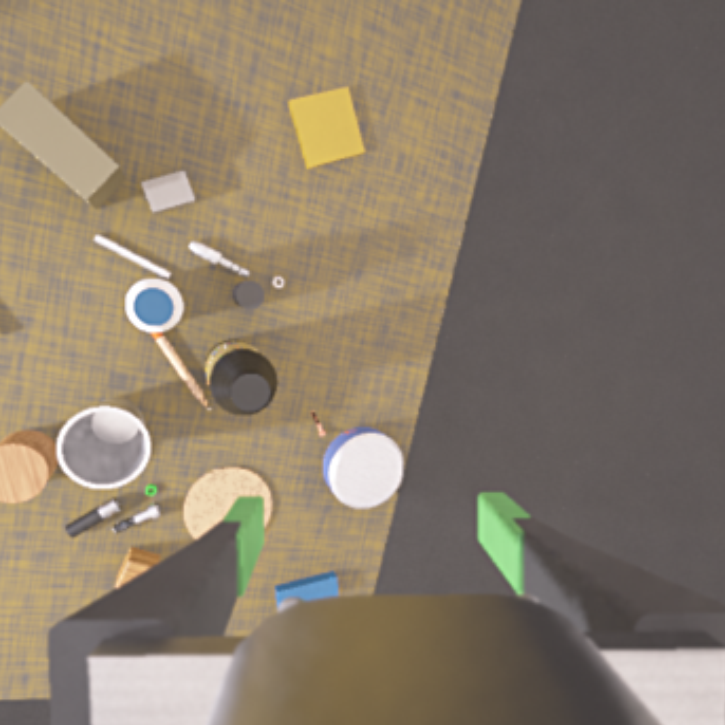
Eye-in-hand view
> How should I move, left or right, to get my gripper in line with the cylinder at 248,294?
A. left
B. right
A. left
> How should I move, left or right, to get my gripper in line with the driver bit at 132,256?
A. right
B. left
B. left
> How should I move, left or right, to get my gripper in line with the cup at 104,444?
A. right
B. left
B. left
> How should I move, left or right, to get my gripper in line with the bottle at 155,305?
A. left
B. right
A. left
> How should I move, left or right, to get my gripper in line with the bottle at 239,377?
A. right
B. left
B. left
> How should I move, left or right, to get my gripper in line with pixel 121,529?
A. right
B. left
B. left
